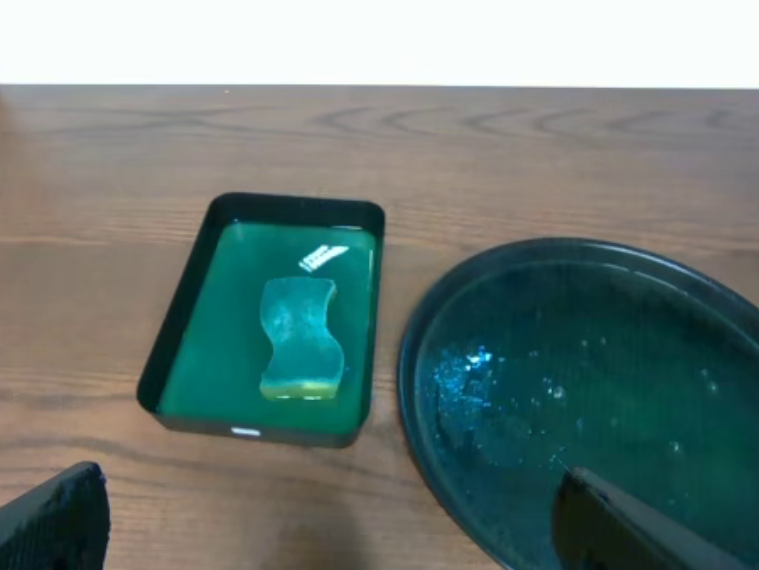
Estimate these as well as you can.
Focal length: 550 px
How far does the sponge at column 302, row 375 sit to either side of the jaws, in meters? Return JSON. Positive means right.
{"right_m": -0.024}
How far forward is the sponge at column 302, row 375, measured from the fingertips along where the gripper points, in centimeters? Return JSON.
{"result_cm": 31.0}
